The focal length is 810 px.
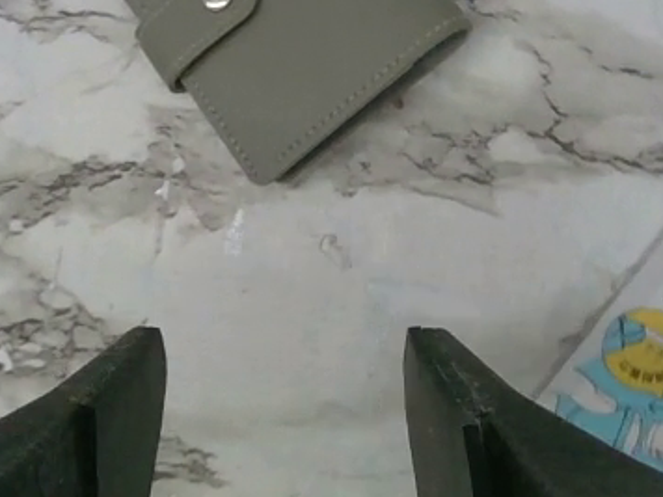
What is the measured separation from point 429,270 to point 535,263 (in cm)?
3.0

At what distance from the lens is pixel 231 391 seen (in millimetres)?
257

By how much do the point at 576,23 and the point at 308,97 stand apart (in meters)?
0.078

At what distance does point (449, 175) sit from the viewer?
23.6cm

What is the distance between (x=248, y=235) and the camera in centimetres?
25.5

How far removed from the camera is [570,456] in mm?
85

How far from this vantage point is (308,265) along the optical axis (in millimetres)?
249

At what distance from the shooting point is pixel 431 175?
0.779ft

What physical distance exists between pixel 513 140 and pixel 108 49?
0.138 meters

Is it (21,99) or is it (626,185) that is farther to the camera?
(21,99)

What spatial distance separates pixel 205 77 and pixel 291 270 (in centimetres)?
6.4

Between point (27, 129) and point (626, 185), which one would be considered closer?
point (626, 185)

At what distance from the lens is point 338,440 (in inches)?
9.69

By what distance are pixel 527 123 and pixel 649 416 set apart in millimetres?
87

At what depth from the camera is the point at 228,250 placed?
0.257 meters

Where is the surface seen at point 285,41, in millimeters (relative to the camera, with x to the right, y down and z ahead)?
(-13, -60, 232)

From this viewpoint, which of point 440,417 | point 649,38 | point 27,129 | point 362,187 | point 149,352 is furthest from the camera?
point 27,129

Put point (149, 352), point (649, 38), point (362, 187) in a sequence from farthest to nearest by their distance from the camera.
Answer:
1. point (362, 187)
2. point (649, 38)
3. point (149, 352)

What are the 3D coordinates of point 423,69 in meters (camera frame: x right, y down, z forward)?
(0.027, -0.053, 0.238)

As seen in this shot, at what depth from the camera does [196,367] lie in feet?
0.854

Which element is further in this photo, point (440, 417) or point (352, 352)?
point (352, 352)

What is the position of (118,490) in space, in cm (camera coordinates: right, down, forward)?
(-2.9, 3.3, 11.0)

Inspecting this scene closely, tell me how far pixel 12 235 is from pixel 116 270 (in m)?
0.044
